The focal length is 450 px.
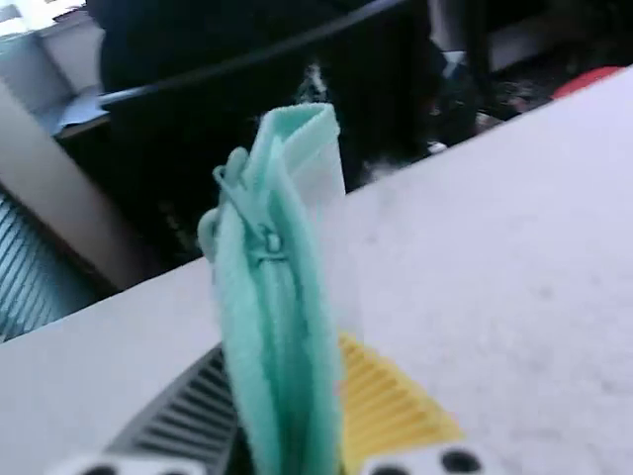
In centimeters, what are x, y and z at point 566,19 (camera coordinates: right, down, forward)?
(126.4, -110.7, 226.3)

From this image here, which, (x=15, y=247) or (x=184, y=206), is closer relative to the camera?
(x=184, y=206)

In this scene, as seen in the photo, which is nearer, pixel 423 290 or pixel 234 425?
pixel 234 425

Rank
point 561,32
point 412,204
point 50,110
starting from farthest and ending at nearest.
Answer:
point 561,32 > point 50,110 > point 412,204

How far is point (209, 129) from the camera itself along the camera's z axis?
0.589 metres

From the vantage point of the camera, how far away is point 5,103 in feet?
3.820

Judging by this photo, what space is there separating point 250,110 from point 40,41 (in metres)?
1.639

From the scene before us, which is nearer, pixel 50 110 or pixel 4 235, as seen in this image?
pixel 4 235

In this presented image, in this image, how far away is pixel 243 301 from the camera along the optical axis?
0.125 meters

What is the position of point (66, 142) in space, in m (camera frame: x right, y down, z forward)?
(-0.743, -0.282, 1.334)

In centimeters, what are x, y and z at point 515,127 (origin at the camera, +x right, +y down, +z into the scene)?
(24.7, -13.7, 55.6)

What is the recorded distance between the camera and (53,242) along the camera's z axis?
1035 mm

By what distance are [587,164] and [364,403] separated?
1.439 feet

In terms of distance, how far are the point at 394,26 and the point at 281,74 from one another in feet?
0.561

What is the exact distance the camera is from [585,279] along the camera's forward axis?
13.36 inches

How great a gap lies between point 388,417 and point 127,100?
531 millimetres

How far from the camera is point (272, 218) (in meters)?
0.140

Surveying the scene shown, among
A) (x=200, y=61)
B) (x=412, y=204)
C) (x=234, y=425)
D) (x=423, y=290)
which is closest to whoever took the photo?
(x=234, y=425)

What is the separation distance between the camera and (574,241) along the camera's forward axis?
37.4 cm

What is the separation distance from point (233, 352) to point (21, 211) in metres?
1.069

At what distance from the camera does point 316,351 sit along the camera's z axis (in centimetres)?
12.3

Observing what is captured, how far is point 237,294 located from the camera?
125 millimetres

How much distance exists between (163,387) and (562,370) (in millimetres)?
305
